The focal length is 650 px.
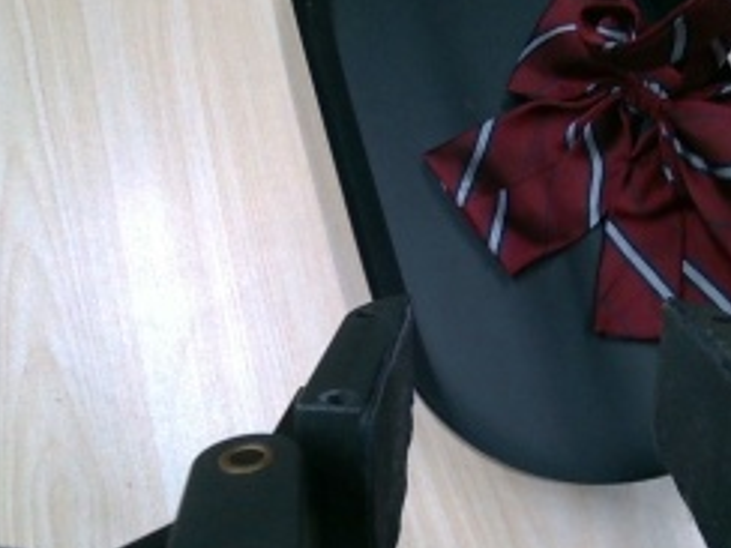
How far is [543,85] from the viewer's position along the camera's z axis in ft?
0.83

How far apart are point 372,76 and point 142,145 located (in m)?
0.10

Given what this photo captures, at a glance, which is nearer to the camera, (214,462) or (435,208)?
(214,462)

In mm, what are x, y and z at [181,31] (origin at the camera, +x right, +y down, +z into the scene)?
(-79, -107, 307)

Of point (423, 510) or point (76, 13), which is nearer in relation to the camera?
point (423, 510)

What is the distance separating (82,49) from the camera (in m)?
0.31

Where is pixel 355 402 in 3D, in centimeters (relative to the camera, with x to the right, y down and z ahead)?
(-0.1, 1.4, 7.4)

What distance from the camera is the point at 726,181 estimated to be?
0.644ft

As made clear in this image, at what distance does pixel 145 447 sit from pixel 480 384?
12.5cm

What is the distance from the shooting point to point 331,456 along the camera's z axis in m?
0.07

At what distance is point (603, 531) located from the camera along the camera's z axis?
0.718 ft

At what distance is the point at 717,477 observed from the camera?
7.4cm

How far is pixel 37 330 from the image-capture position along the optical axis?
0.27 meters

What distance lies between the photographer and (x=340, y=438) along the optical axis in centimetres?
7.3

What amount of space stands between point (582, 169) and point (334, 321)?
0.378 feet

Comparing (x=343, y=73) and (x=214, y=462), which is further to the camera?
(x=343, y=73)

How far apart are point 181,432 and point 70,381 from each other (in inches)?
1.86

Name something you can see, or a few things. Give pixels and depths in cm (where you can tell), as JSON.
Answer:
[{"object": "black tray", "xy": [438, 241], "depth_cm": 25.8}, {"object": "bow tie", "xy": [648, 196]}]
